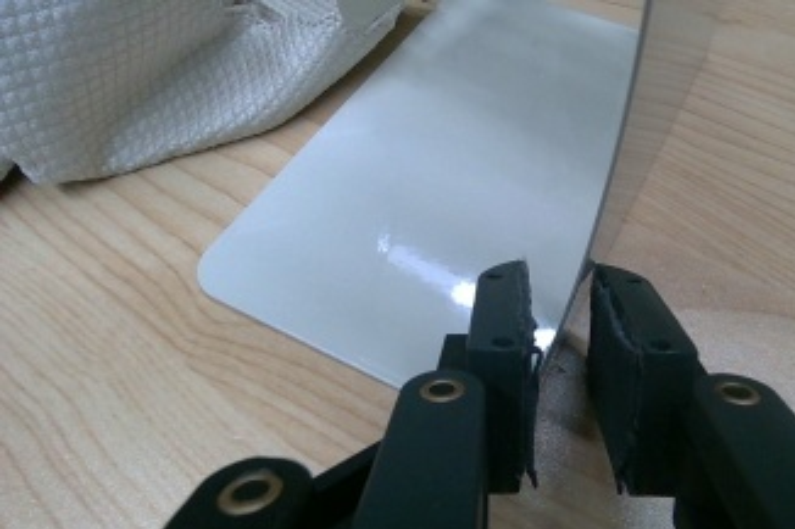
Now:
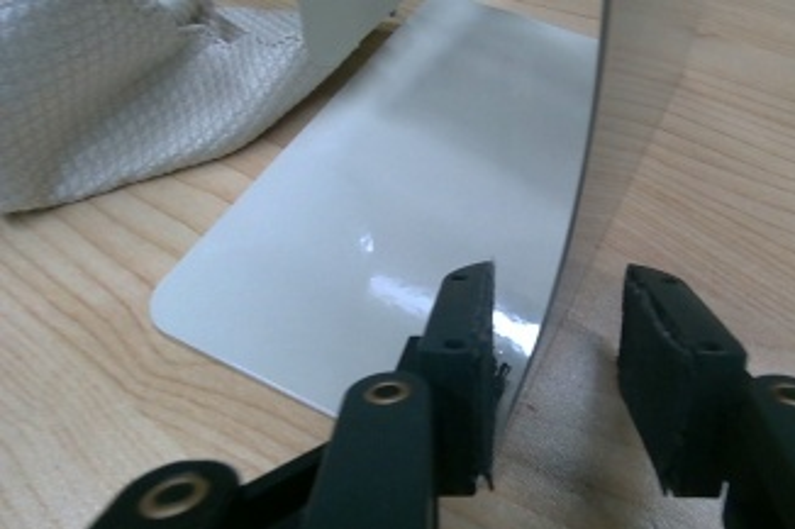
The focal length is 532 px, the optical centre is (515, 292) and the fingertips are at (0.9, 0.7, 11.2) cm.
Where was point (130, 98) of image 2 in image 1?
[178, 75]
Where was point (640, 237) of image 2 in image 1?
[666, 212]
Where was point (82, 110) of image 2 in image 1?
[135, 85]
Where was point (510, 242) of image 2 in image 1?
[540, 218]
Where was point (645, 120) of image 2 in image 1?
[668, 102]
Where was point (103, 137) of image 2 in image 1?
[153, 112]
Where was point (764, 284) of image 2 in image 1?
[788, 258]
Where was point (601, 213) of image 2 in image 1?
[627, 189]
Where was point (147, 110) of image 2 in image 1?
[193, 87]
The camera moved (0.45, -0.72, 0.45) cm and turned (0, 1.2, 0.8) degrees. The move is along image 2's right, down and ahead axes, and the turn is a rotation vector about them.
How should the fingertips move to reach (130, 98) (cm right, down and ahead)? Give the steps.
In image 1: (178, 75)
Lens distortion: small
Corrected for the turn = (178, 75) rotated by (0, -1.2, -0.8) degrees = (159, 77)
Disparity in x = 159 - 130 = 29 px
Pixels from centre = 159 - 515 = -356 px
Depth = (focal length × move right - pixels from centre × move ahead) / disparity = (532 × 0.45 - (-356) × 0.45) / 29 = (239.4 - (-160.2)) / 29 = 399.6 / 29 = 13.8 cm
Right of the camera = (x - centre x) × depth / focal length = (130 - 515) × 13.8 / 532 = -10.0 cm
Down from the camera = (y - centre y) × depth / focal length = (98 - 292) × 13.8 / 532 = -5.0 cm
Offset = (right, down, depth) - fingertips = (-10.0, -5.0, 13.8) - (0.9, 0.7, 11.2) = (-10.9, -5.7, 2.6) cm
Between the fingers? no
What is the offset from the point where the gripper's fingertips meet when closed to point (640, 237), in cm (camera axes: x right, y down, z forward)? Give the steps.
In image 1: (666, 212)
Lens distortion: small
Corrected for the turn = (666, 212) rotated by (0, -1.2, -0.8) degrees = (653, 210)
Disparity in y = 210 - 237 = -27 px
Pixels from centre = 210 - 292 = -82 px
Depth = (focal length × move down - pixels from centre × move ahead) / disparity = (532 × (-0.72) - (-82) × 0.45) / (-27) = (-383.04 - (-36.9)) / (-27) = -346.14 / (-27) = 12.8 cm
Right of the camera = (x - centre x) × depth / focal length = (640 - 515) × 12.8 / 532 = 3.0 cm
Down from the camera = (y - centre y) × depth / focal length = (237 - 292) × 12.8 / 532 = -1.3 cm
Offset = (right, down, depth) - fingertips = (3.0, -1.3, 12.8) - (0.9, 0.7, 11.2) = (2.1, -2.0, 1.6) cm
Between the fingers? no
